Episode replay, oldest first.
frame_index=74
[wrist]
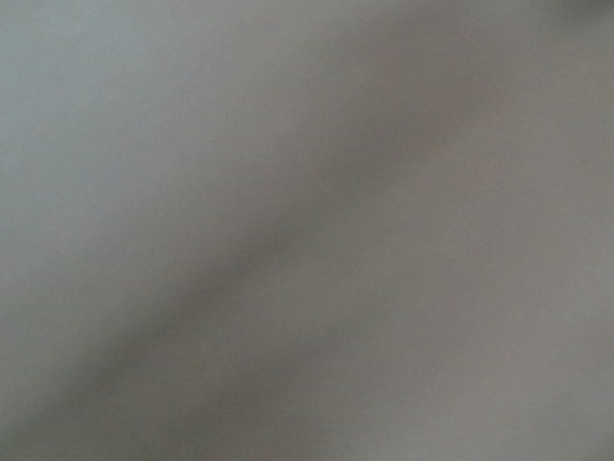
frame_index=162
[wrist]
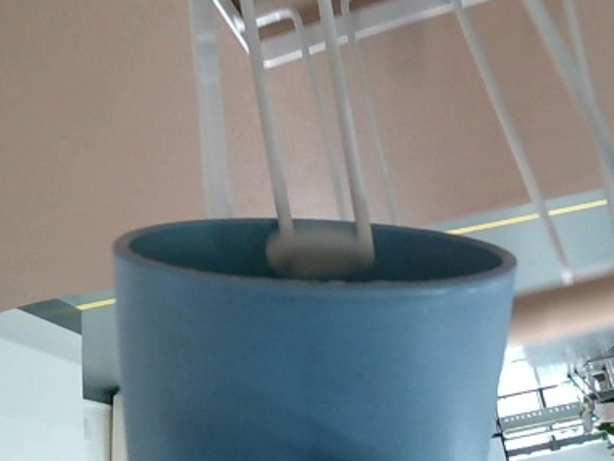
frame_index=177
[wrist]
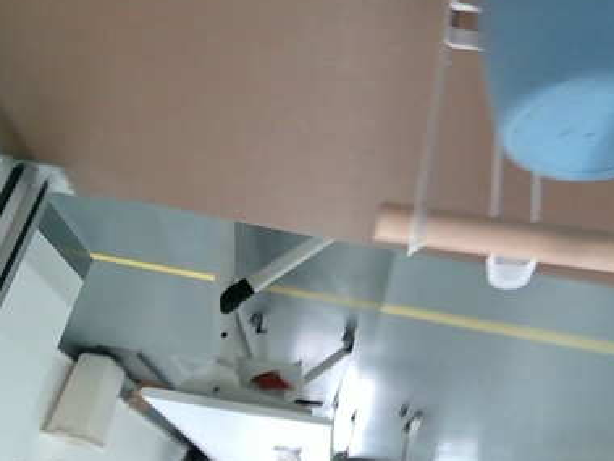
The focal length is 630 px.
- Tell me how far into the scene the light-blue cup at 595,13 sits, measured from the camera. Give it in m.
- 0.171 m
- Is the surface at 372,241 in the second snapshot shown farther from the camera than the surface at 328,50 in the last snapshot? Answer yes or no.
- No
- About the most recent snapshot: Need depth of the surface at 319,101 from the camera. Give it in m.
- 0.434 m
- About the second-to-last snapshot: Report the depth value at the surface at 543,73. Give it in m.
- 0.338 m
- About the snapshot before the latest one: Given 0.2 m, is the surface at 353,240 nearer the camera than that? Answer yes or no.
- Yes
